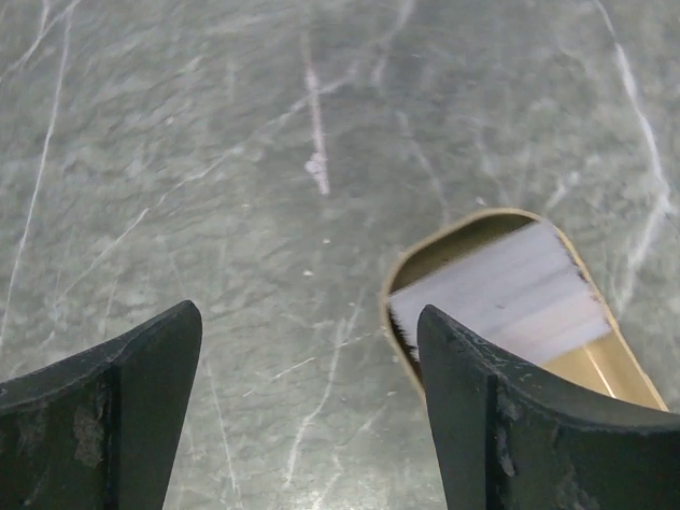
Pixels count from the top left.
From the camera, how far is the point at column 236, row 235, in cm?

Maybe 30 cm.

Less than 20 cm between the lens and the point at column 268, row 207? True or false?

False.

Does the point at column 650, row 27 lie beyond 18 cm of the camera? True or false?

True.

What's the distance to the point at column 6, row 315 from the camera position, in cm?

The depth is 31 cm.

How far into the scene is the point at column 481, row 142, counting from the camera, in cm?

About 28 cm.

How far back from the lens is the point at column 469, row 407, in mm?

About 95 mm from the camera.

